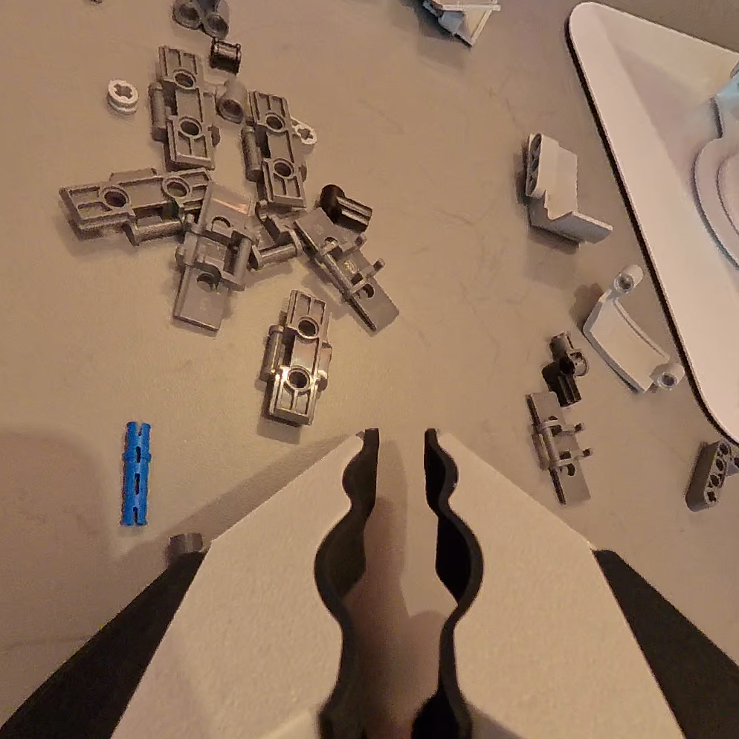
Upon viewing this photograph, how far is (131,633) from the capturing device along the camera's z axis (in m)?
0.075

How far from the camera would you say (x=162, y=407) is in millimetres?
151

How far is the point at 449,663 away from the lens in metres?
0.069

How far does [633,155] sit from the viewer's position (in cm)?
28.3

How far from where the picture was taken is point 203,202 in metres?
0.175

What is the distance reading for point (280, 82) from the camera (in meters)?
0.218

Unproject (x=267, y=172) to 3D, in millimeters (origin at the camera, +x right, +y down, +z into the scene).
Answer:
(-28, -51, 188)

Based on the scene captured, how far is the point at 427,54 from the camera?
10.10 inches

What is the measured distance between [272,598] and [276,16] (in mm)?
208

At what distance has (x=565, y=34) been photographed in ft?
1.008

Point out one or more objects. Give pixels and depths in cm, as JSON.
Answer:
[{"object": "blue pin", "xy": [137, 473], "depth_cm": 13.6}]

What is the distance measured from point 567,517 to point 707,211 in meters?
0.175

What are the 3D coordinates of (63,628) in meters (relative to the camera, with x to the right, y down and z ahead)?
(-0.064, 0.055, 0.119)
